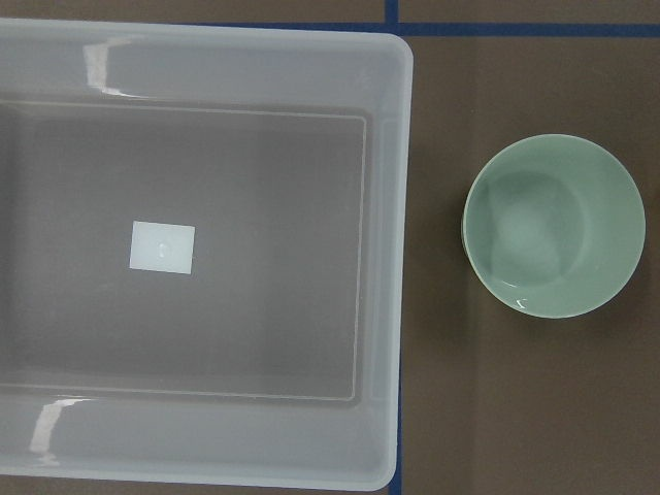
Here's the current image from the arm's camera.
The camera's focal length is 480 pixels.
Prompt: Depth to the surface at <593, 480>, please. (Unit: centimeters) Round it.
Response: 35 cm

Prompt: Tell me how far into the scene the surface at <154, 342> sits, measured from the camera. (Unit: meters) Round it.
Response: 0.35 m

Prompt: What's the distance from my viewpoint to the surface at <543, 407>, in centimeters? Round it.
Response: 35 cm

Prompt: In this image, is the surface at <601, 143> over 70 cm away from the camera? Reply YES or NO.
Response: NO

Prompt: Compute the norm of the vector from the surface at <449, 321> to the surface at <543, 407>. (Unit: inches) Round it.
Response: 4 in

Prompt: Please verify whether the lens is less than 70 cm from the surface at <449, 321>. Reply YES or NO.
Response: YES

